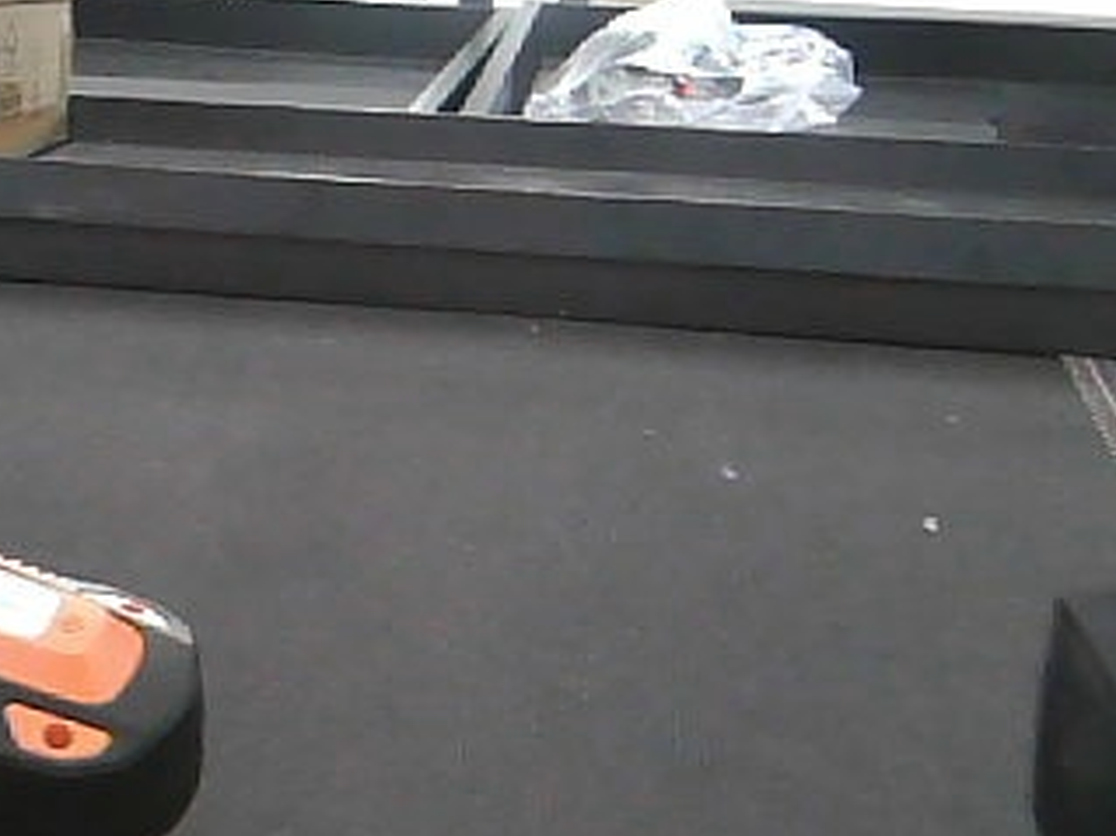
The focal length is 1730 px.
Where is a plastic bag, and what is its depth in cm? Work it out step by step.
Location: (662, 64)
Endpoints: (571, 57), (850, 71)
Apparent span = sqrt((850 - 571)**2 + (71 - 57)**2) = 279 px
True span ~ 27.7 cm
Distance from the camera = focal length * true span / apparent span = 1730 * 27.7 / 279 = 171.8 cm
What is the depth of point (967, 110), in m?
1.79
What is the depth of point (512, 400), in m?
0.89
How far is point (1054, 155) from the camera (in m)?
1.18
